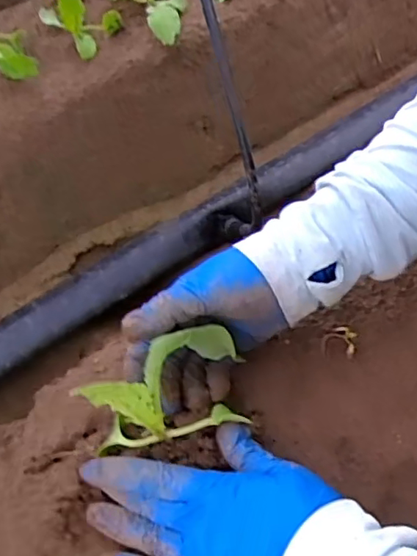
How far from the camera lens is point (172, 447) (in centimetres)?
33.5

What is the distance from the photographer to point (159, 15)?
0.620 meters

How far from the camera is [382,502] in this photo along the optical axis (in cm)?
33.4

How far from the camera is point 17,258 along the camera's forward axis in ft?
2.030

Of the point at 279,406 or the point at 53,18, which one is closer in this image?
the point at 279,406

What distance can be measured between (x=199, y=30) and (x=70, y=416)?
47.1 centimetres

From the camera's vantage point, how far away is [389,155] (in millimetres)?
346

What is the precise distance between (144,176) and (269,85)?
200 mm

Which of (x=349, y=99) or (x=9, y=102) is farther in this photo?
(x=349, y=99)

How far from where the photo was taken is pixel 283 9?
27.39 inches

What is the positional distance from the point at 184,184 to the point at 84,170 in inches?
4.99

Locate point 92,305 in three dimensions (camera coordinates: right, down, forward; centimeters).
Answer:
(-11.9, 2.9, 57.9)

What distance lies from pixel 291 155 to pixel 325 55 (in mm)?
159

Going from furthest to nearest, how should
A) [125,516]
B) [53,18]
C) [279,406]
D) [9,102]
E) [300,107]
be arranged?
1. [300,107]
2. [53,18]
3. [9,102]
4. [279,406]
5. [125,516]

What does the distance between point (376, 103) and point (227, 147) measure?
0.208 meters

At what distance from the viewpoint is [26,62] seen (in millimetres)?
587

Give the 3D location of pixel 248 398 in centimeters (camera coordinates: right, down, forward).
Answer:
(2.8, 8.3, 37.6)

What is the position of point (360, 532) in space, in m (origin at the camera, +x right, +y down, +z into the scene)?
(0.072, 0.120, 0.250)

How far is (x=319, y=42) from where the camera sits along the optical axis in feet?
2.395

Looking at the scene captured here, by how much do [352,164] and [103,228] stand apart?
35.7 cm

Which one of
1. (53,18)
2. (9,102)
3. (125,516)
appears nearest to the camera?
(125,516)

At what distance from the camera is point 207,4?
53.6 cm
